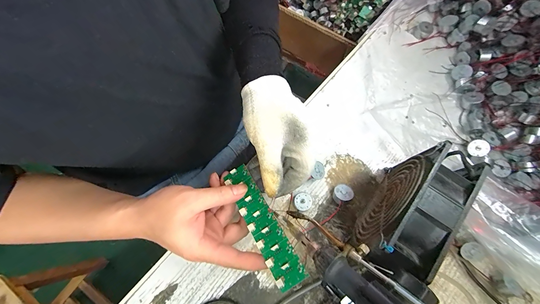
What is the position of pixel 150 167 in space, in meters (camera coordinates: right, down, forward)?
(-0.188, 0.024, 0.374)

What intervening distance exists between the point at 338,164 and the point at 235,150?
20.2 cm

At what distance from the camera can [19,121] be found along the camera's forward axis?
210 millimetres

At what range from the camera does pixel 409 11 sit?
0.382 metres

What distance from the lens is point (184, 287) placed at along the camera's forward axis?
0.294 m

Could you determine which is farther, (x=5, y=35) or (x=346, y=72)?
(x=346, y=72)

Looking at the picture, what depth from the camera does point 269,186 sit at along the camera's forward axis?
0.251 metres

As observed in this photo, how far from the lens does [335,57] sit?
60.8 centimetres

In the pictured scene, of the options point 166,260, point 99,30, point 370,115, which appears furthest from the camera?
point 370,115

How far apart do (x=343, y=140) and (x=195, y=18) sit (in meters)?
0.244

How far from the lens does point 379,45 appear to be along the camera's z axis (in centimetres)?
37.5

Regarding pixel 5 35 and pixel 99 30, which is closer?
pixel 5 35

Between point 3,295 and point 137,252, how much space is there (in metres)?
0.402

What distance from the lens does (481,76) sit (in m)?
0.336

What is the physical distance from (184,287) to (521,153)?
46.1 cm

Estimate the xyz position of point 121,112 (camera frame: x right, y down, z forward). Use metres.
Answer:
(-0.172, -0.046, 0.276)

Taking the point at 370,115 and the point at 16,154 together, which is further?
the point at 370,115

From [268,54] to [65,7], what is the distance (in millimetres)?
183

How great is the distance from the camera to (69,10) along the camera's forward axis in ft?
0.617

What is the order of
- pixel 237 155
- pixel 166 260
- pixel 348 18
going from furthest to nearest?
pixel 348 18
pixel 237 155
pixel 166 260

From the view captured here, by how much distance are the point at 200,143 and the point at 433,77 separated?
383mm

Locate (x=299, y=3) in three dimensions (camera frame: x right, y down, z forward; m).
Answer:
(0.076, -0.387, 0.620)

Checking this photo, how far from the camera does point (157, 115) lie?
31.5 cm
